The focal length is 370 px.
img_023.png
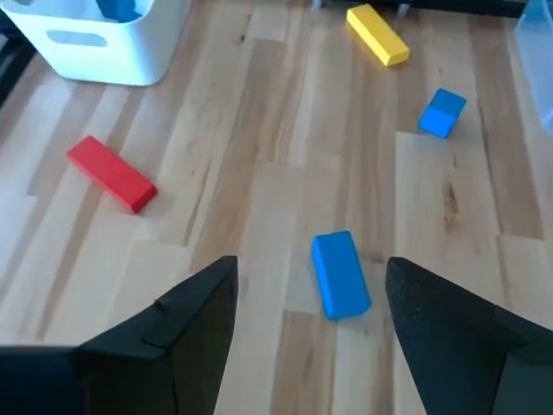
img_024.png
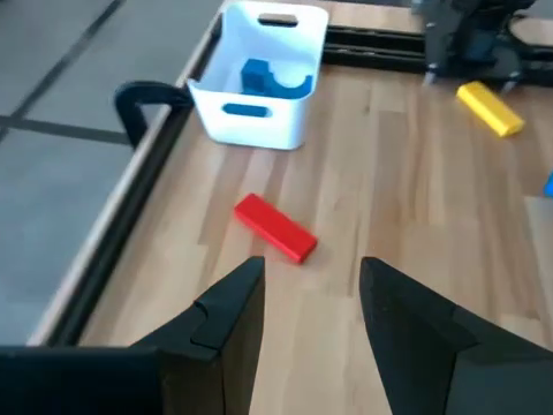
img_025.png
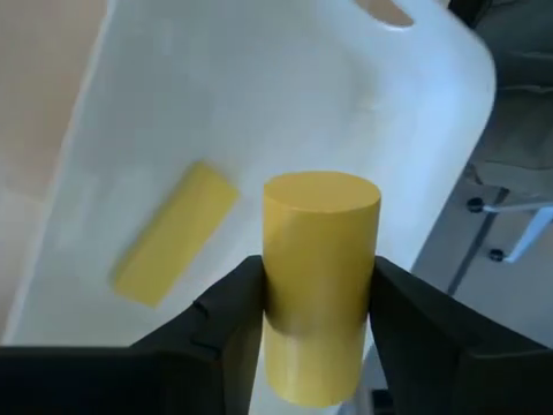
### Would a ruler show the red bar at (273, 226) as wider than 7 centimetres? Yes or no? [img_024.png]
No

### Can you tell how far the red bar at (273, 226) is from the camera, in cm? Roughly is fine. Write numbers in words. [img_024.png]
Thirty-eight centimetres

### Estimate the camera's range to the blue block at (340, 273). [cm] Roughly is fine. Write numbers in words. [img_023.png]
Twenty-eight centimetres

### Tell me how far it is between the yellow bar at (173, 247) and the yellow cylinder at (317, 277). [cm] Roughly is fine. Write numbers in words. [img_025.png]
Thirteen centimetres

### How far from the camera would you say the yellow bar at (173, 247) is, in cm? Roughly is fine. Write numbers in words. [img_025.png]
Twenty centimetres

